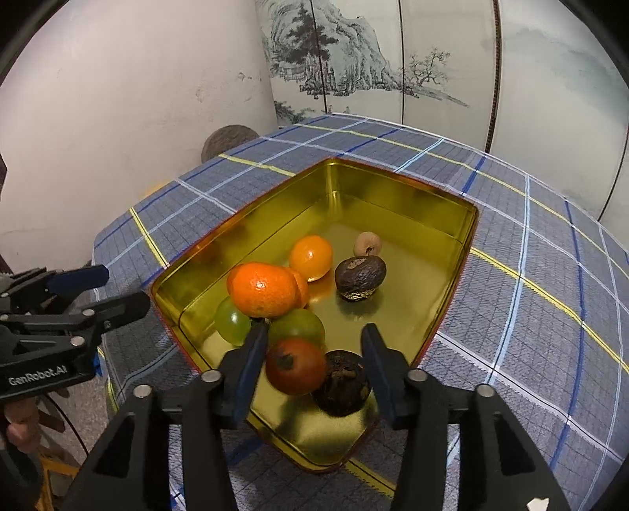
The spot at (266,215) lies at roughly 22.4cm from the camera.
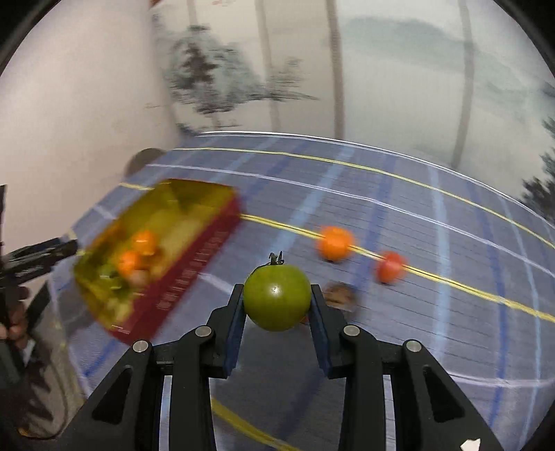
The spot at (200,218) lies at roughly 31.6cm from the camera.
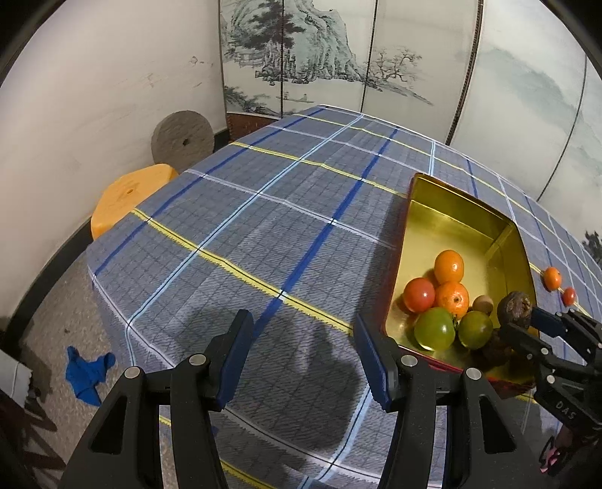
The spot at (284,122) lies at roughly 45.6cm from the camera.
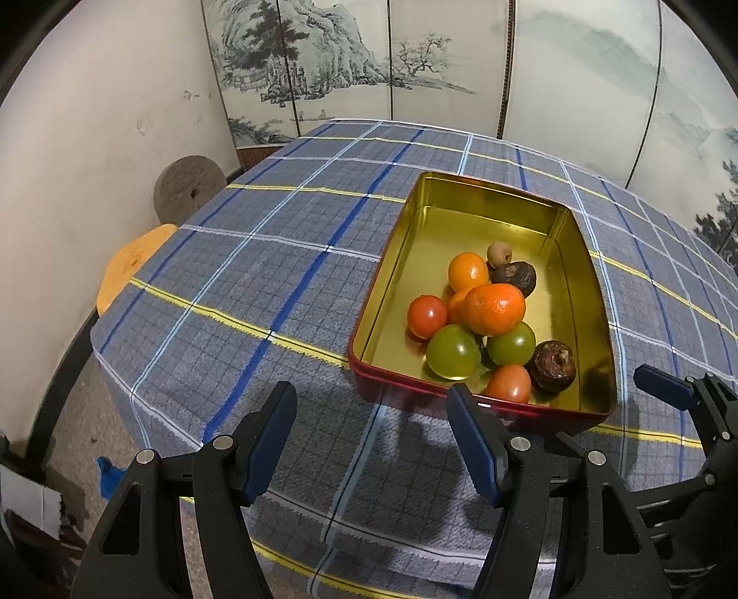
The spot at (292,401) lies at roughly 10.4cm from the camera.
